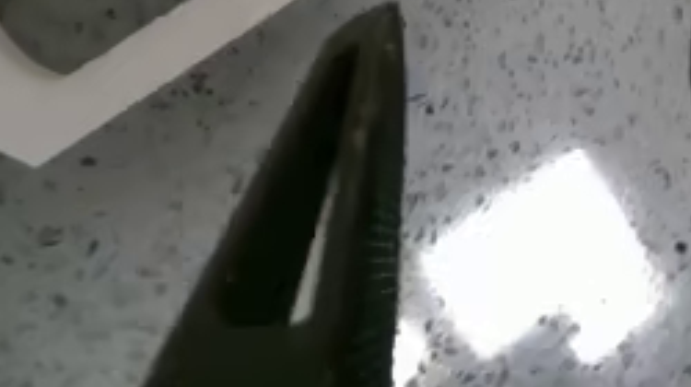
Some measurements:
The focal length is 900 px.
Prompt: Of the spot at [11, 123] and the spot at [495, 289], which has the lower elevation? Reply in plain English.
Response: The spot at [495, 289] is lower.

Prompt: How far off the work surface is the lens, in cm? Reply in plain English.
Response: It's 22.2 centimetres up.

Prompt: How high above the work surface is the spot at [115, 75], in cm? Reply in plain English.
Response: It's 4.1 centimetres up.

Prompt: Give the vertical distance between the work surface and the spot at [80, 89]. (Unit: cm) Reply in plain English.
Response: Its height is 4.1 centimetres.

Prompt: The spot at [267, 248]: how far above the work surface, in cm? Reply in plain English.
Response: Its height is 13.6 centimetres.

